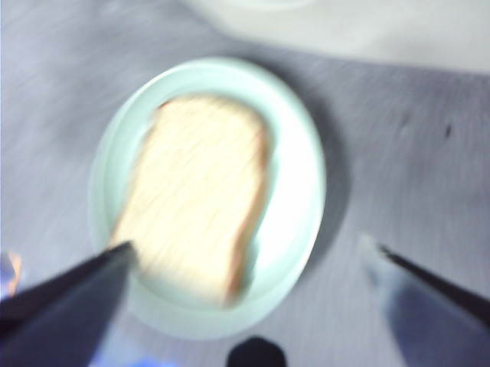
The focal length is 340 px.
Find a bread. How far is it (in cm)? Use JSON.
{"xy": [189, 215], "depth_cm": 25.8}
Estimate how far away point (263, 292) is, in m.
0.24
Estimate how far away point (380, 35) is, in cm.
20.4
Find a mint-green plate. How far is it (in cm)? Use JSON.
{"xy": [283, 240], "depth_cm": 24.5}
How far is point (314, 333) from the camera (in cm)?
6.7
